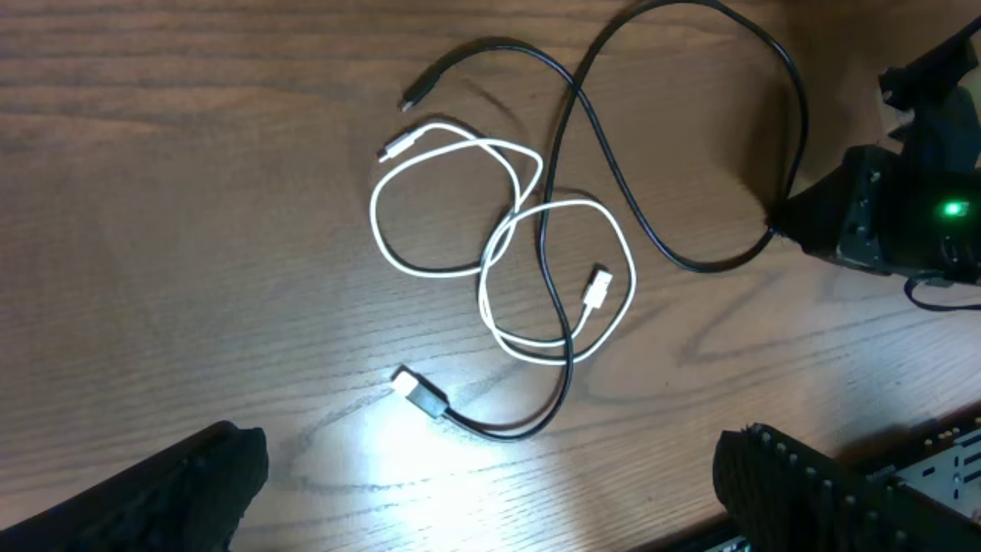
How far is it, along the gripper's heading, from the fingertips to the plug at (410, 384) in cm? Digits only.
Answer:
19.1
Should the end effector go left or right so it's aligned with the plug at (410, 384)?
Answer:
left
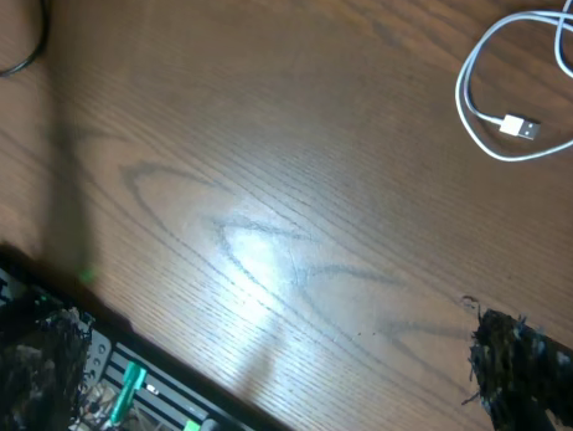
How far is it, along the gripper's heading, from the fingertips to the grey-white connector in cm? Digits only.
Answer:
24.3
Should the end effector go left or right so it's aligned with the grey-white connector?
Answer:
right
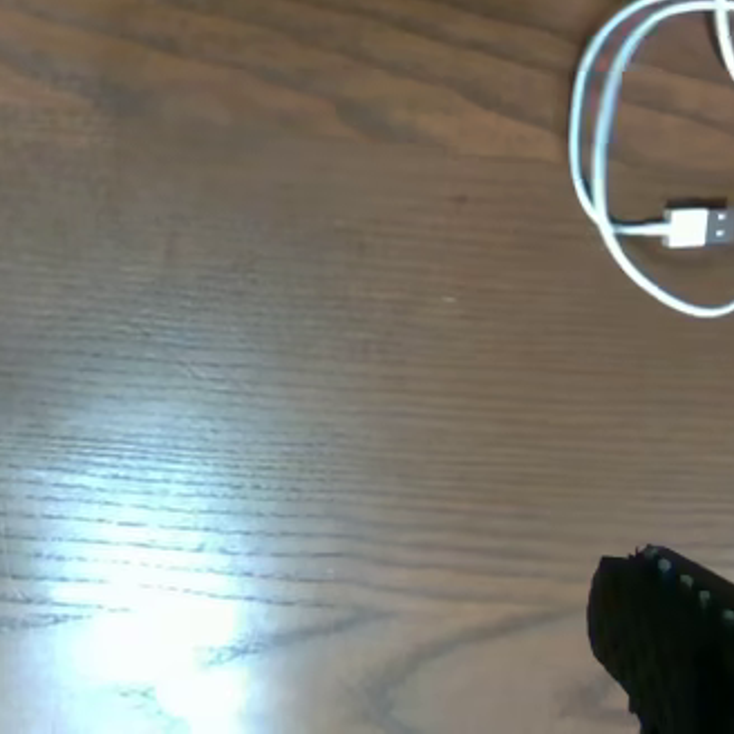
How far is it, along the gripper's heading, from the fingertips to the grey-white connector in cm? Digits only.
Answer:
18.4
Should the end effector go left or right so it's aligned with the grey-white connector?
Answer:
right
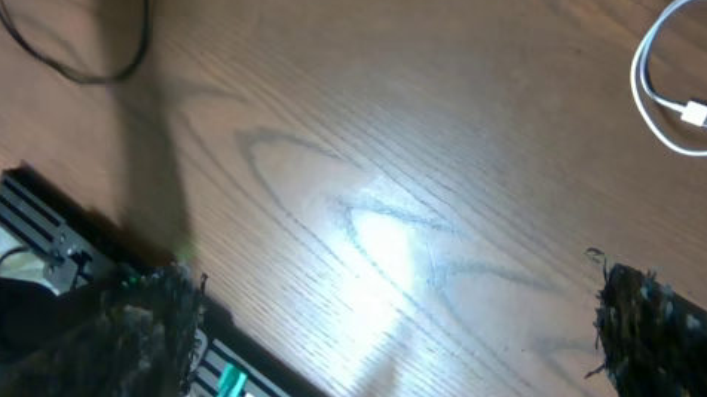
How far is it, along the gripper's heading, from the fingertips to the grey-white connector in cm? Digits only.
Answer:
23.1
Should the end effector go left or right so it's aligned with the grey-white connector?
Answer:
right
